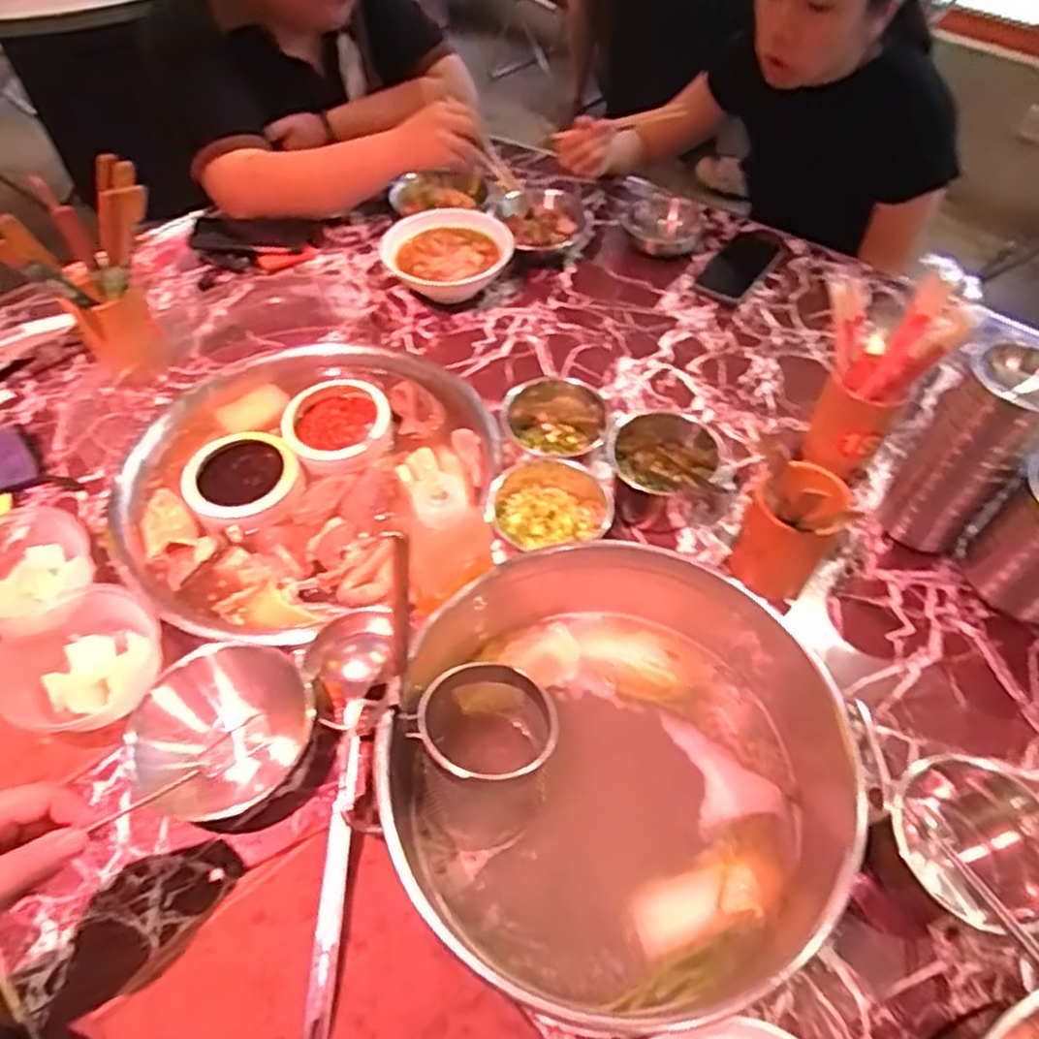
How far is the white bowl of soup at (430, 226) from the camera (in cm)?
102.5
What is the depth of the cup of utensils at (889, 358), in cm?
75.2
